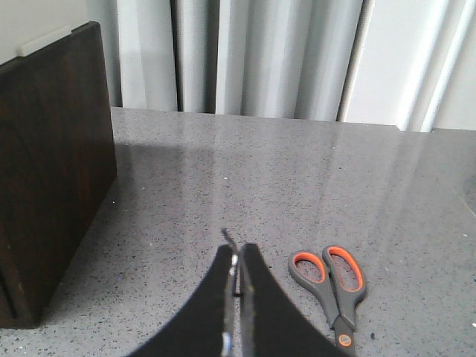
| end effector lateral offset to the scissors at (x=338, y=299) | 9.6 centimetres right |
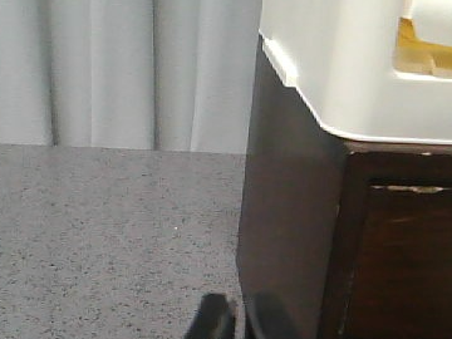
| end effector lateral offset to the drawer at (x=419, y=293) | 8.0 centimetres right |
